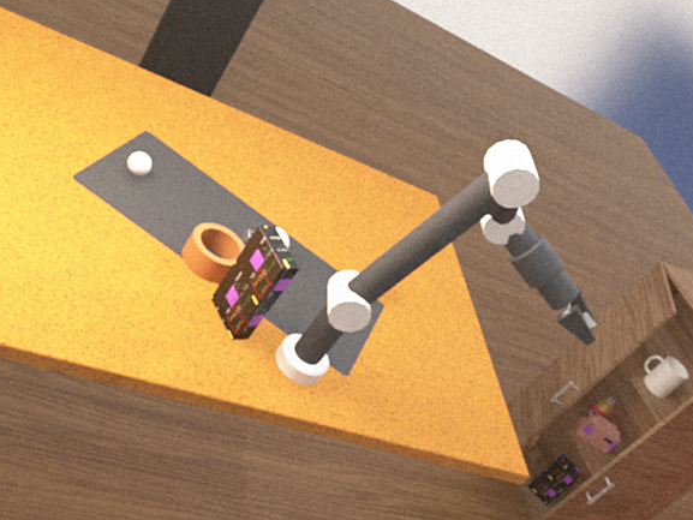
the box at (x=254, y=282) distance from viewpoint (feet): 4.4
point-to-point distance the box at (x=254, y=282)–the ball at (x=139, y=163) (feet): 1.2
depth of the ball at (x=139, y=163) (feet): 5.0
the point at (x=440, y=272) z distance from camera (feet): 6.3
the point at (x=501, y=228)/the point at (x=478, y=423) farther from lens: point at (x=478, y=423)
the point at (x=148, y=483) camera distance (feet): 7.1
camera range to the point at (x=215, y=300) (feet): 4.7
